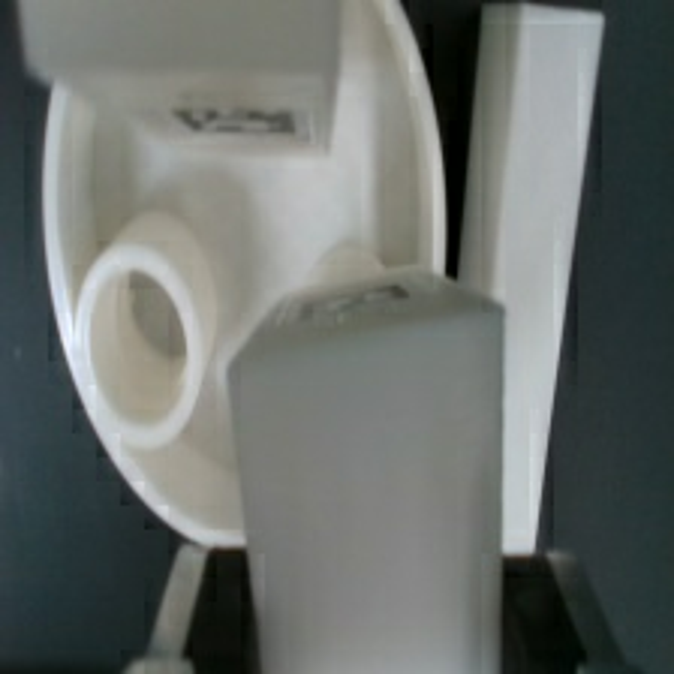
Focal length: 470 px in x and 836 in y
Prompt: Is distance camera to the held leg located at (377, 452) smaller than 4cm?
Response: no

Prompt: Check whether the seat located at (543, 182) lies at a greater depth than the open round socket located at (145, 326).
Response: no

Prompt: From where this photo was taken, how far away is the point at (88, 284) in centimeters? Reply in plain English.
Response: Looking through the camera, the point at (88, 284) is about 13.4cm away.

